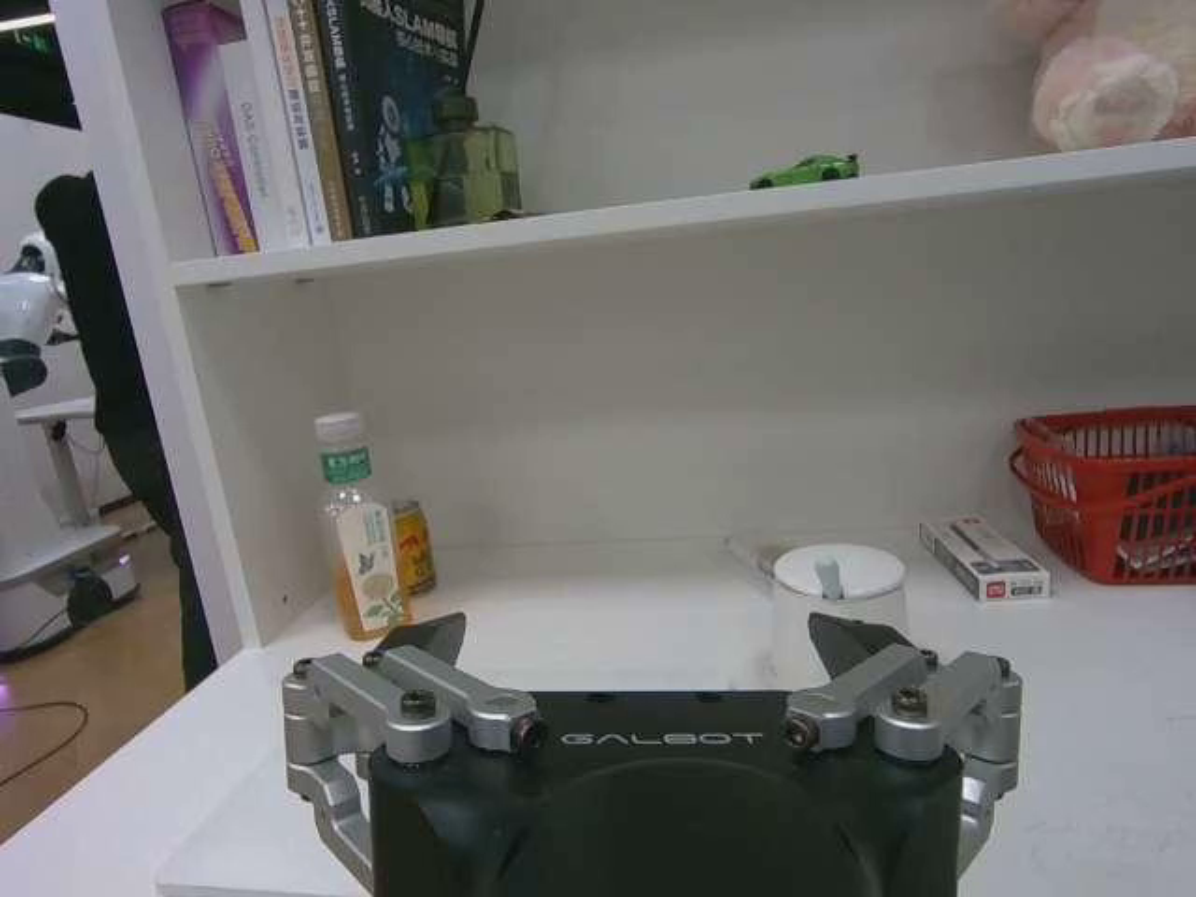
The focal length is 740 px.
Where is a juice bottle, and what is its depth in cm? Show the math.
Position in the image: (359, 533)
Opposite edges: (326, 530), (389, 520)
Size in the image = √((389 - 326)² + (530 - 520)²) = 64 px
Real size ≈ 5.4 cm
Depth = focal length · real size / size in the image = 740 · 5.4 / 64 = 62.4 cm
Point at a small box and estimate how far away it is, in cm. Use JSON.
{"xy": [982, 559], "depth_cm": 64.4}
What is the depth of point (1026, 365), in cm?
73.2
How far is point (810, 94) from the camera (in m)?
0.699
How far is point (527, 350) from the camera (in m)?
0.804
